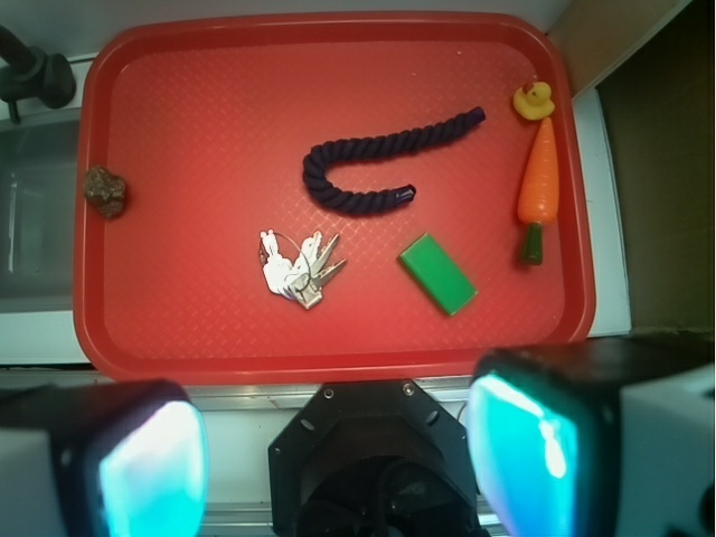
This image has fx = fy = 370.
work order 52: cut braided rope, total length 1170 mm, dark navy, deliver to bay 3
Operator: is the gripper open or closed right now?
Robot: the gripper is open, with its two fingers wide apart.
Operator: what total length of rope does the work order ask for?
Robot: the work order asks for a total length of 1170 mm.
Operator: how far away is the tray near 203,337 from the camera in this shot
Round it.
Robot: 29 cm from the camera.
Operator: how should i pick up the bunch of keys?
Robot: grip the keys firmly together near the ring so none of them dangle or snag.
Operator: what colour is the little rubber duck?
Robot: yellow
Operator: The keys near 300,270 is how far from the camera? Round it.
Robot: Close to 29 cm.
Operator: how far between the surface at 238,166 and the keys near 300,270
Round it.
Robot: About 10 cm apart.
